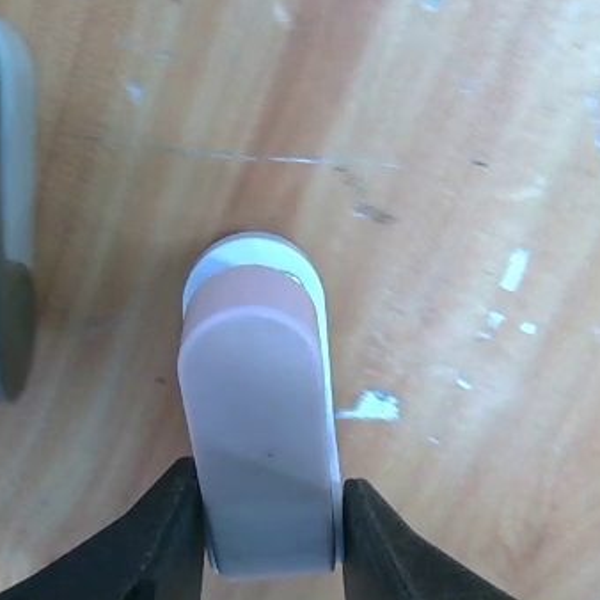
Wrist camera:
(1) The pale pink stapler — how long is it?
[A] 0.061 metres [B] 0.123 metres
Solution: [A]
(2) the depth at the pale pink stapler?
[A] 0.104 metres [B] 0.180 metres
Solution: [A]
(3) How wide does the hand have to open to take the pale pink stapler?
[A] 0.042 metres [B] 0.022 metres
Solution: [B]
